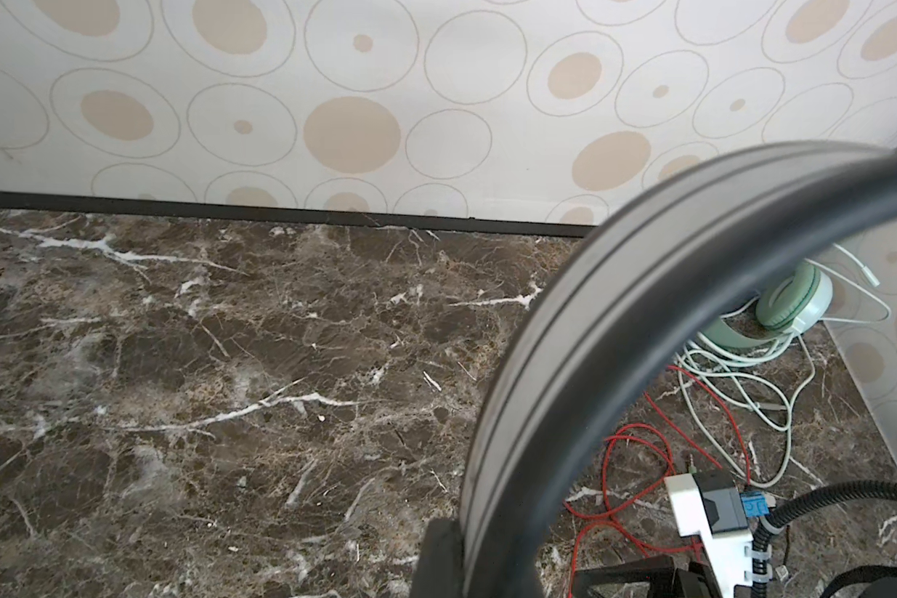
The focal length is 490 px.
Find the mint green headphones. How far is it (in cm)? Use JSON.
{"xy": [793, 304], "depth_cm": 64.0}
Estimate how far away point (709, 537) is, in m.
0.33
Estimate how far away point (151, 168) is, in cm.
53.1
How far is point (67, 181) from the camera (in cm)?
52.7
